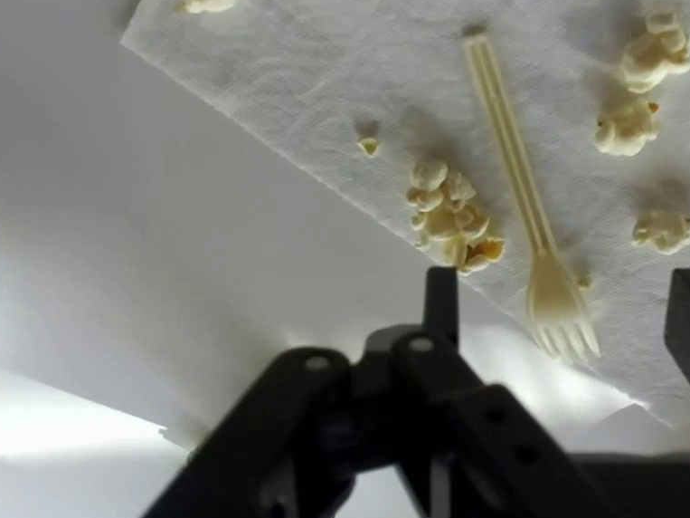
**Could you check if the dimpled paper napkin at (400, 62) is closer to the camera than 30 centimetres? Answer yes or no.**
Yes

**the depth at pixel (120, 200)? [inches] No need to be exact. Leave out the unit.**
12

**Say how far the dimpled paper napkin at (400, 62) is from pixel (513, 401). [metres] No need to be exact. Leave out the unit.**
0.15

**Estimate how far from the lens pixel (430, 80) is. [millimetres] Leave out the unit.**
222

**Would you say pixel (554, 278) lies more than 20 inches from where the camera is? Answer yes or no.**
No

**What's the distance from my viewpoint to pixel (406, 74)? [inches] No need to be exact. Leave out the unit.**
9

